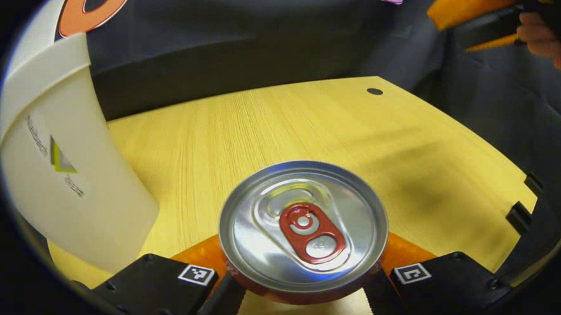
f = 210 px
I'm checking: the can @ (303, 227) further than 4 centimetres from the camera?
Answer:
Yes
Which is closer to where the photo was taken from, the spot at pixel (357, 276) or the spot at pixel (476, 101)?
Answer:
spot at pixel (357, 276)
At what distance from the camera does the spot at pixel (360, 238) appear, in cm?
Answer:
8.6
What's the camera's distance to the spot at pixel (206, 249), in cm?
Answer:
10.4
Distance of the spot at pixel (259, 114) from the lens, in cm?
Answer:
45.7
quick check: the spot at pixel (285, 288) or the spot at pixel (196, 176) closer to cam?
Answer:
spot at pixel (285, 288)
